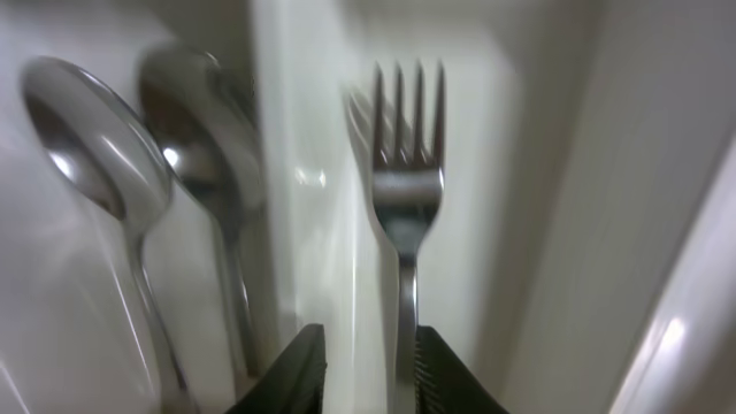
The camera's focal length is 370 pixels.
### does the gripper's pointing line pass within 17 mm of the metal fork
no

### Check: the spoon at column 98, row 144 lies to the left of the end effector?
yes

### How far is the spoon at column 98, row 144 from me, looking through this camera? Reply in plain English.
It's about 121 mm away.

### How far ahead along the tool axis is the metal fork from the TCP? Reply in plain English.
Around 56 mm forward.

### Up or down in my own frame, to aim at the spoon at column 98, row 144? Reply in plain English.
It's up.

